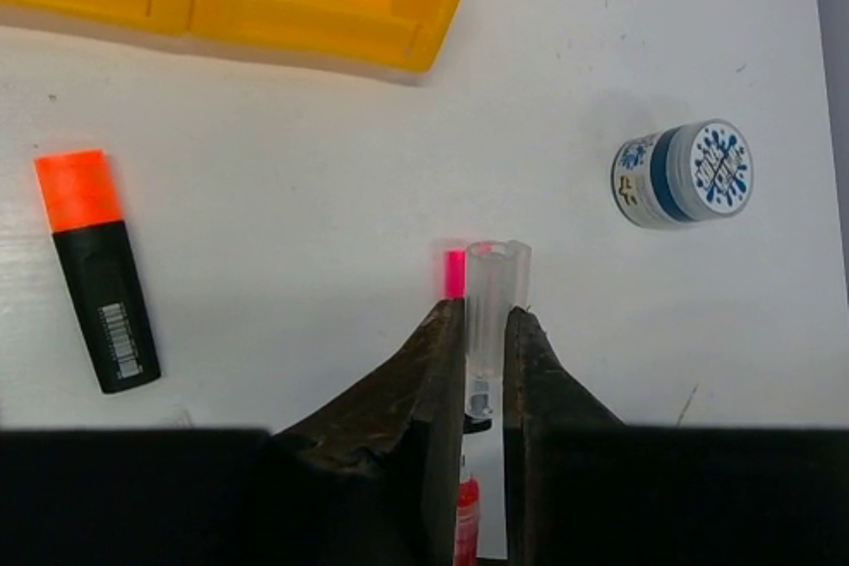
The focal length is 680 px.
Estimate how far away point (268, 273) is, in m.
0.337
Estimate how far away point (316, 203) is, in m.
0.353
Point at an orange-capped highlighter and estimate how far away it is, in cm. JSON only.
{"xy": [76, 180], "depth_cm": 28.2}
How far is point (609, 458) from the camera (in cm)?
3.3
